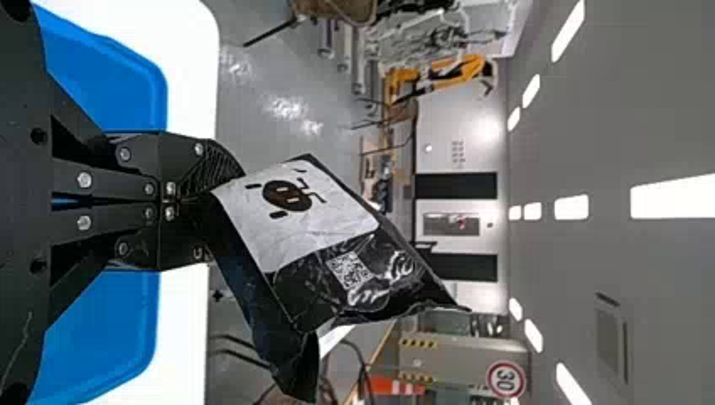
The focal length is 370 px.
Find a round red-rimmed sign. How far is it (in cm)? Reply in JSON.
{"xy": [505, 375], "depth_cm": 438.4}
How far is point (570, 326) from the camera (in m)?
4.68
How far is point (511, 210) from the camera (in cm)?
825.9
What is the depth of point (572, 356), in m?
4.64
